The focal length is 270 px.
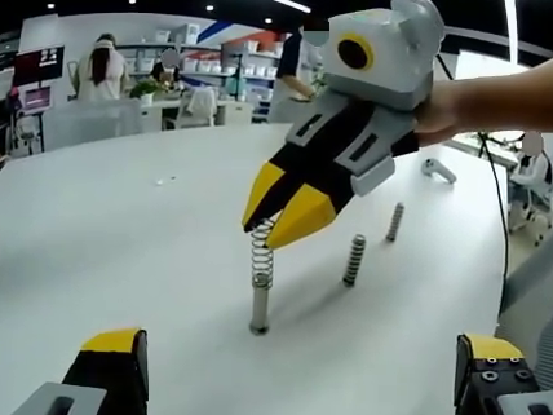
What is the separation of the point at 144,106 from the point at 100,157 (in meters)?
2.328

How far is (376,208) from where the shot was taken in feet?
1.591

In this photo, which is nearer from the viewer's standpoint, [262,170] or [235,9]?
[262,170]

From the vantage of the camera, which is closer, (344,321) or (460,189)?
(344,321)

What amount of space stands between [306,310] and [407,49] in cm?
22.9

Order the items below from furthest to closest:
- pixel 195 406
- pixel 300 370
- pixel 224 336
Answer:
pixel 224 336 → pixel 300 370 → pixel 195 406

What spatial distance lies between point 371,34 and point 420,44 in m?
0.034

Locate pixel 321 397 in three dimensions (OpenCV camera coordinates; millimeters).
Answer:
(27, 135, 158)

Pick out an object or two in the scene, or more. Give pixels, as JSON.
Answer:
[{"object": "small coiled steel spring", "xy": [262, 254]}]

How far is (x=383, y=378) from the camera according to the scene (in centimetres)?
17.1

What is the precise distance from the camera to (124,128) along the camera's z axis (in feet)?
3.196

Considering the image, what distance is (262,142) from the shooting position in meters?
0.950

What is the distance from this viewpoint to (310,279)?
286 mm

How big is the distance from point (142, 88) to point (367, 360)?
3.468 m

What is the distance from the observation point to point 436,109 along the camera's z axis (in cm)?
17.9

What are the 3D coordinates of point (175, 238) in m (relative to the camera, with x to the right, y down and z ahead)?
(-0.133, 0.040, 0.339)

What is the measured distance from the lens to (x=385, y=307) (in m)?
0.248

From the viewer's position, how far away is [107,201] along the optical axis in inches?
16.57
